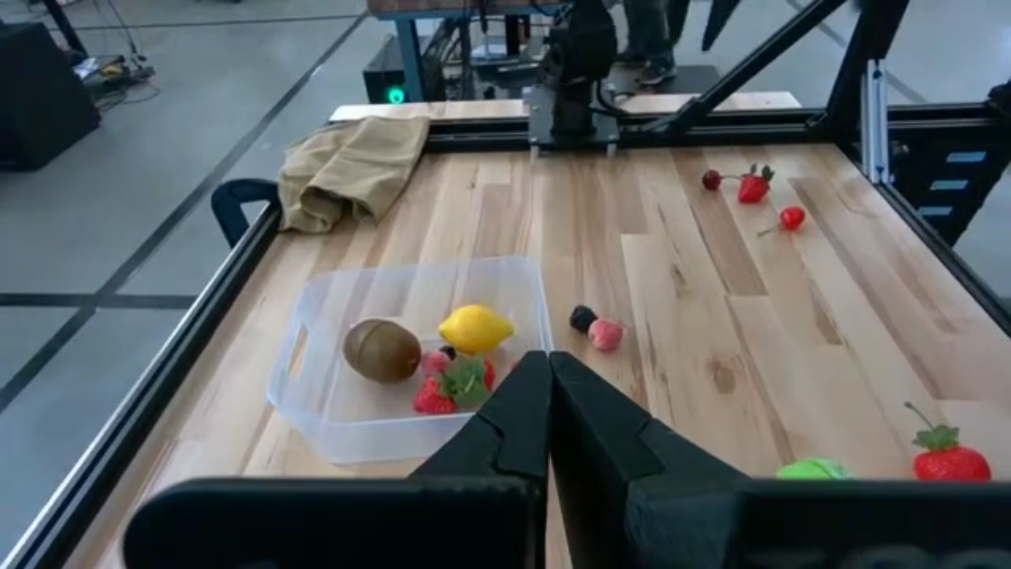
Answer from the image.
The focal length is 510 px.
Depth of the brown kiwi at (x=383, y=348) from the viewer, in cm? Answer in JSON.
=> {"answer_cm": 42.0}
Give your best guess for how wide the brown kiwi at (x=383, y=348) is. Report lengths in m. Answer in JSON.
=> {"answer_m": 0.063}
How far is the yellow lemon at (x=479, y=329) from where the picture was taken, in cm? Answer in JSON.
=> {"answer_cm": 42.9}
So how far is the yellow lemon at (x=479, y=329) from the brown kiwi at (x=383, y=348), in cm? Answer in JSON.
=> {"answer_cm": 8.0}
